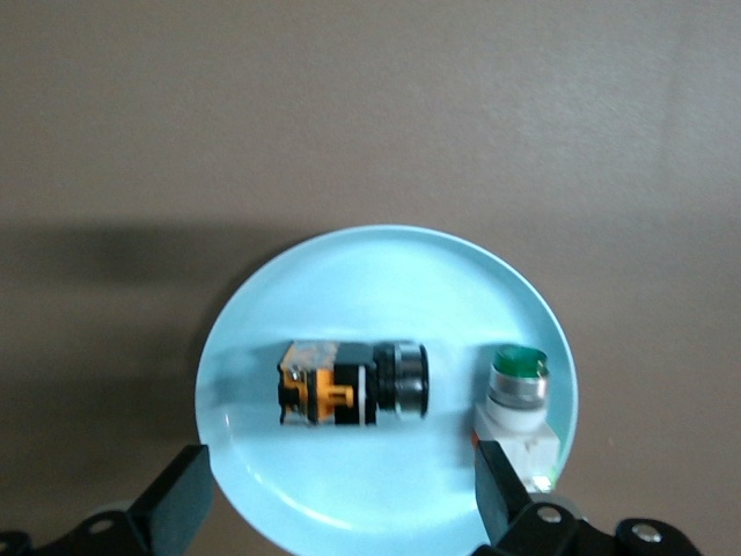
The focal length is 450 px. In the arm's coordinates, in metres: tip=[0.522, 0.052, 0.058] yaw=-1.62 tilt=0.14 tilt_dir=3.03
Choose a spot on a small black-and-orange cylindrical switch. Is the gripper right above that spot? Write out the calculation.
Small black-and-orange cylindrical switch: at (353, 382)
Where the gripper would land: (351, 407)
Offset right in the image ≈ 0.001 m
Offset up in the image ≈ 0.011 m
Image right, in the arm's axes = (cos(yaw), sin(yaw)) = (cos(-1.62), sin(-1.62)) = (-0.049, -0.999)
Image up, in the arm's axes = (-sin(yaw), cos(yaw)) = (0.999, -0.049)
Move = offset right × image right + offset up × image up = 0.001 × (-0.049, -0.999) + 0.011 × (0.999, -0.049) = (0.011, -0.002) m
Goal = tip + move = (0.522, 0.052) + (0.011, -0.002) = (0.533, 0.050) m
Distance to move = √(0.011² + (-0.002)²) = 0.011 m
Lined up (within 0.02 m)? 0.011 < 0.02, so yes
